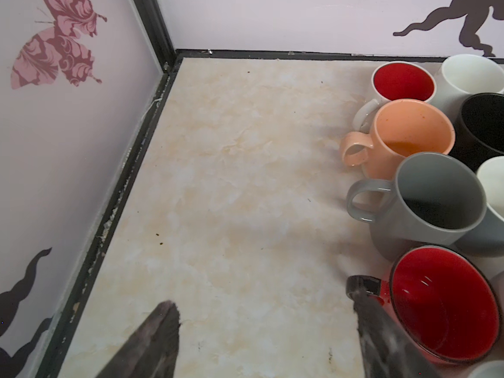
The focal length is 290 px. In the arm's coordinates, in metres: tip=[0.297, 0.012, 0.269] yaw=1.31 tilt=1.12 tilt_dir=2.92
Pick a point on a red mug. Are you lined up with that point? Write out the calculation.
Red mug: pixel (439, 295)
Spot straight below the gripper: (283, 370)
Error right in the picture ≈ 0.170 m
Error up in the picture ≈ 0.058 m
Picture right, in the arm's axes = (cos(yaw), sin(yaw)) = (cos(1.31), sin(1.31)) = (0.258, 0.966)
Picture up, in the arm's axes = (-sin(yaw), cos(yaw)) = (-0.966, 0.258)
Move = error right · picture right + error up · picture up = 0.170 · (0.258, 0.966) + 0.058 · (-0.966, 0.258) = (-0.012, 0.179) m
Goal = tip + move = (0.297, 0.012) + (-0.012, 0.179) = (0.285, 0.191) m
Distance to move = √((-0.012)² + 0.179²) = 0.179 m
Lined up (within 0.02 m)? 0.179 ≥ 0.02, so no
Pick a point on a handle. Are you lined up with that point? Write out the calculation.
Handle: pixel (370, 185)
Spot straight below the gripper: (283, 370)
Error right in the picture ≈ 0.097 m
Error up in the picture ≈ 0.137 m
Picture right, in the arm's axes = (cos(yaw), sin(yaw)) = (cos(1.31), sin(1.31)) = (0.258, 0.966)
Picture up, in the arm's axes = (-sin(yaw), cos(yaw)) = (-0.966, 0.258)
Move = error right · picture right + error up · picture up = 0.097 · (0.258, 0.966) + 0.137 · (-0.966, 0.258) = (-0.107, 0.129) m
Goal = tip + move = (0.297, 0.012) + (-0.107, 0.129) = (0.190, 0.141) m
Distance to move = √((-0.107)² + 0.129²) = 0.168 m
Lined up (within 0.02 m)? 0.168 ≥ 0.02, so no
